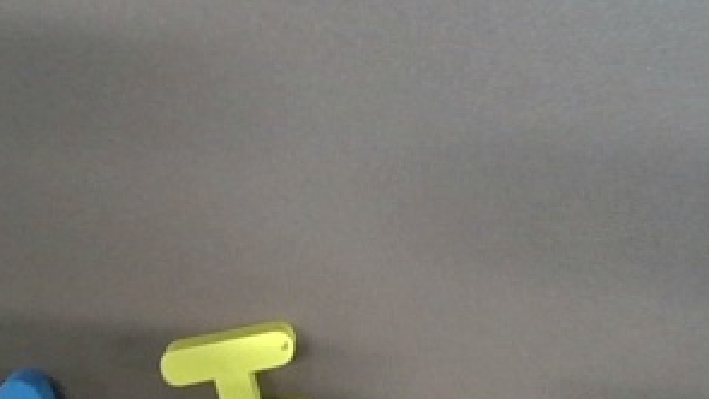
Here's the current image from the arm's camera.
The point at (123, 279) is 0.000 m above the work surface.
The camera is 0.213 m above the work surface.
